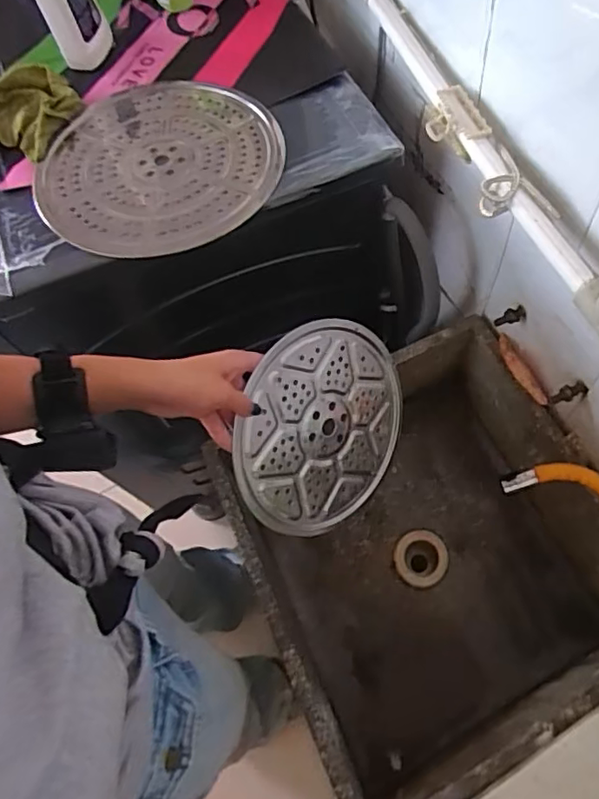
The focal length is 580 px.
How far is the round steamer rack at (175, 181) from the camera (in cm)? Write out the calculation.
Opposite edges: (34, 203), (285, 140)
Physical size ~ 30.1 cm
Size in pixels = sqrt((285 - 34)**2 + (203 - 140)**2) = 259 px
Depth = focal length * physical size / size in pixels = 580 * 30.1 / 259 = 67.4 cm
